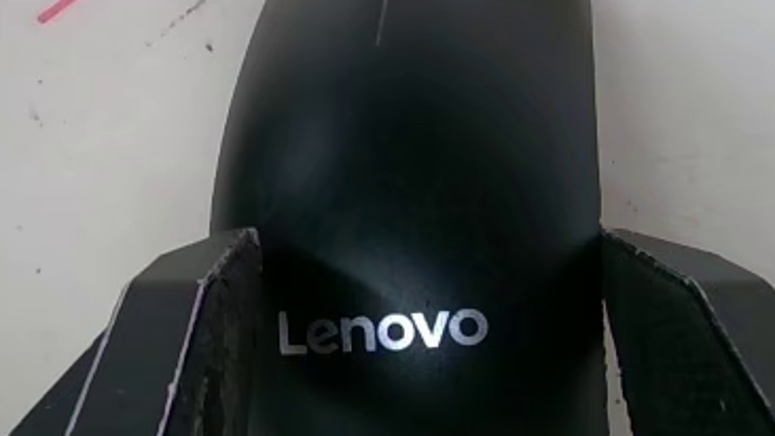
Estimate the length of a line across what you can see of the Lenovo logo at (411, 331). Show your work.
True size ≈ 2.4 cm
Edge pixels: (280, 333), (488, 331)
Size in pixels = sqrt((488 - 280)^2 + (333 - 331)^2) = 208 px
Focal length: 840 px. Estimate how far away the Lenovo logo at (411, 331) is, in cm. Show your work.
Distance = focal length * true size / size in pixels = 840 * 2.4 / 208 = 9.7 cm
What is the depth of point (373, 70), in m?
0.11
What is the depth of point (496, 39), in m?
0.11
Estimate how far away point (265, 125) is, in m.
0.11
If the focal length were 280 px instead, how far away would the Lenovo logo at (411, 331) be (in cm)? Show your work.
Distance = focal length * true size / size in pixels = 280 * 2.4 / 208 = 3.2 cm
